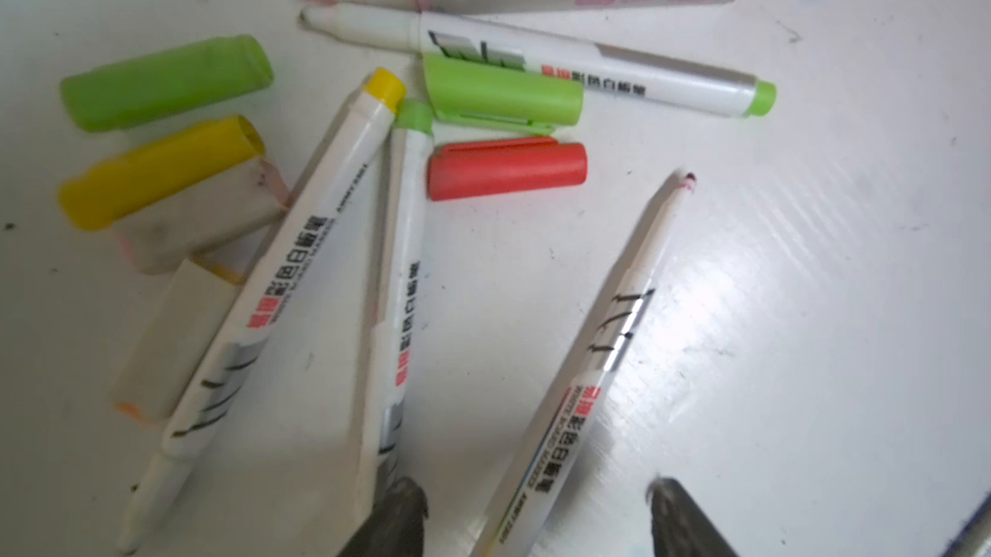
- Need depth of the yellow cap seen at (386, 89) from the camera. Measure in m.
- 0.103 metres.
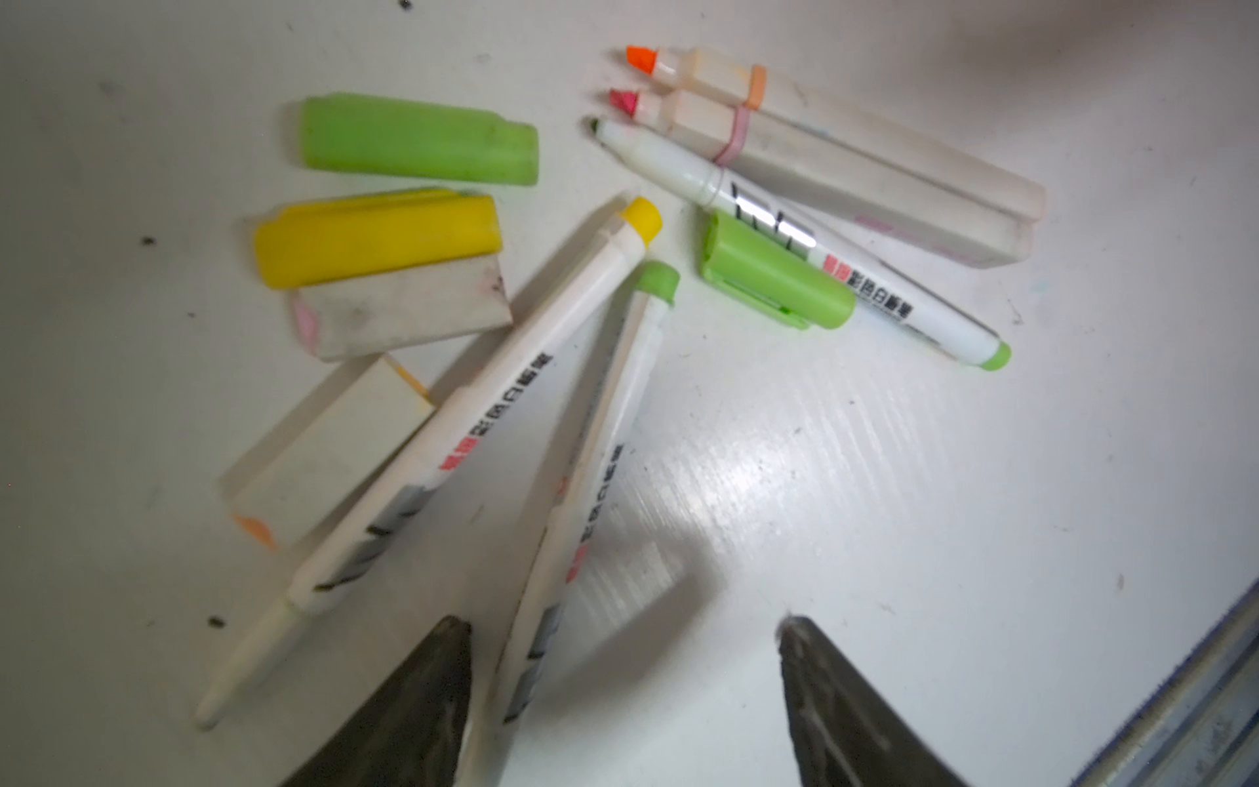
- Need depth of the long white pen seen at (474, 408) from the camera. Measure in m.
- 0.089 metres.
